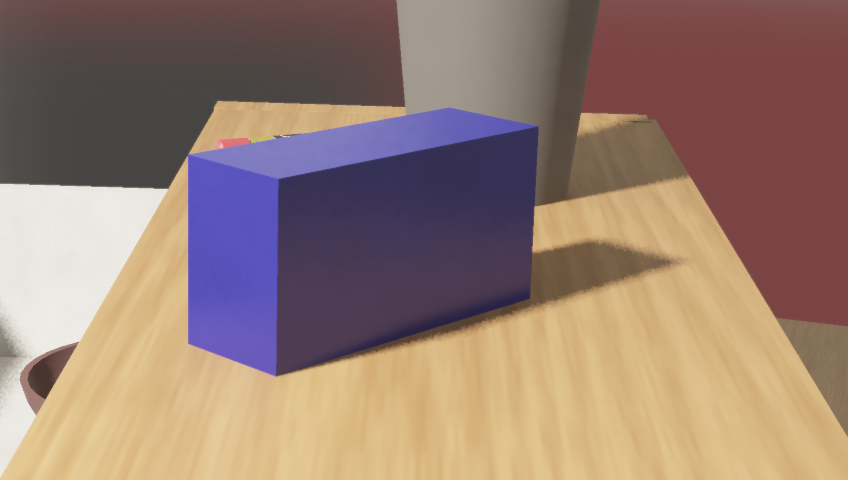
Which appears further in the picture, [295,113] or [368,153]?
[295,113]

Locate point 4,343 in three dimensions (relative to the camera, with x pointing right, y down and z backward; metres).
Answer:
(-0.187, 0.046, -0.803)

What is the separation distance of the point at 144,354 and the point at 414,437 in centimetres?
8.9

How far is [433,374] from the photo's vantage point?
1.535 ft

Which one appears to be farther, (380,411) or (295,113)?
(295,113)

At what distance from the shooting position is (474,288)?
1.687 ft

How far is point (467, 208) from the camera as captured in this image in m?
0.505

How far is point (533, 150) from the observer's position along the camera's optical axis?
0.521m

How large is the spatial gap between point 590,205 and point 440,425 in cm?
22.8

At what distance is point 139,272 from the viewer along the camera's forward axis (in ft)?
1.797

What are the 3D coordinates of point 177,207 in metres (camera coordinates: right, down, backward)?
(-0.085, -0.011, -0.624)

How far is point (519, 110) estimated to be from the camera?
2.051 ft

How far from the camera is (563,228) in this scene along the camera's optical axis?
2.015 ft

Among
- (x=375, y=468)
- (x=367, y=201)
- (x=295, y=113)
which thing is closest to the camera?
(x=375, y=468)

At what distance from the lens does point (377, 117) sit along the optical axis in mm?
785

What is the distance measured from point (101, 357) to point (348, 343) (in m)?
0.065

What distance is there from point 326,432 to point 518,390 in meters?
0.057

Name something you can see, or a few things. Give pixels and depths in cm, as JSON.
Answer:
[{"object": "block", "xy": [357, 235], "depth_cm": 47.4}]
